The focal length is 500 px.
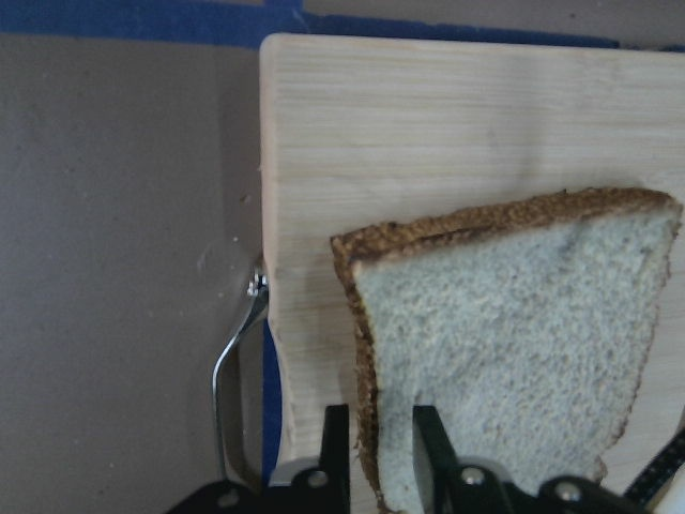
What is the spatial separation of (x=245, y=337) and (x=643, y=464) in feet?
0.630

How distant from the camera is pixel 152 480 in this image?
0.175 meters

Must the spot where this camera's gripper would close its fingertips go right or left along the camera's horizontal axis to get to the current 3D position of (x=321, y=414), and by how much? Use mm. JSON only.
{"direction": "left", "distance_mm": 19}

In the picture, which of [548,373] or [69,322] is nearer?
[69,322]

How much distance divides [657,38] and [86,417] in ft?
0.715

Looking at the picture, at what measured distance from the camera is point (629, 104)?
0.486 feet

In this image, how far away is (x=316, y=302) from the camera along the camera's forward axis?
0.484 ft

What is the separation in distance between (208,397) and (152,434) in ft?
0.074

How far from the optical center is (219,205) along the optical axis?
143 mm

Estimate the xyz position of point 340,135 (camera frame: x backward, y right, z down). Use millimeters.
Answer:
(-130, -1, -32)

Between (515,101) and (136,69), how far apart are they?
101 mm

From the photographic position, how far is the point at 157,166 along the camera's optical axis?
0.134m

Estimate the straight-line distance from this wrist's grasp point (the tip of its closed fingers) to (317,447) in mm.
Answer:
24

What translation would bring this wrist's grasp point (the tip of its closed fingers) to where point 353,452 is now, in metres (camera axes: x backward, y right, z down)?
(-0.013, -0.009, 0.010)

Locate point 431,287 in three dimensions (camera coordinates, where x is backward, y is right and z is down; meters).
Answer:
(-0.140, 0.024, 0.009)

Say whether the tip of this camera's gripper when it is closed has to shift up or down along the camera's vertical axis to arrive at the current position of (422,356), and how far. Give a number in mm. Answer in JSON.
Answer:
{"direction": "up", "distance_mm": 28}

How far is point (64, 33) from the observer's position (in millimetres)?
117

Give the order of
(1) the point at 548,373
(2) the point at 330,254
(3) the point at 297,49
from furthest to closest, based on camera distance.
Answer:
(1) the point at 548,373 > (2) the point at 330,254 > (3) the point at 297,49

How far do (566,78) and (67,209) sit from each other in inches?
5.58

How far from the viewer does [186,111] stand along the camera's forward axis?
0.131 m

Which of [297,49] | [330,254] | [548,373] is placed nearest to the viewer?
[297,49]

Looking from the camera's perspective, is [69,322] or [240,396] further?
[240,396]

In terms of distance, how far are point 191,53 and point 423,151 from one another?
66 millimetres

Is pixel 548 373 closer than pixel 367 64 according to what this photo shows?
No

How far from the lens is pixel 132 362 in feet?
0.509

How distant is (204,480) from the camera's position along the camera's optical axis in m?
0.180

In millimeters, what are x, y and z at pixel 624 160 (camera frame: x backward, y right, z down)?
(-155, 88, -30)
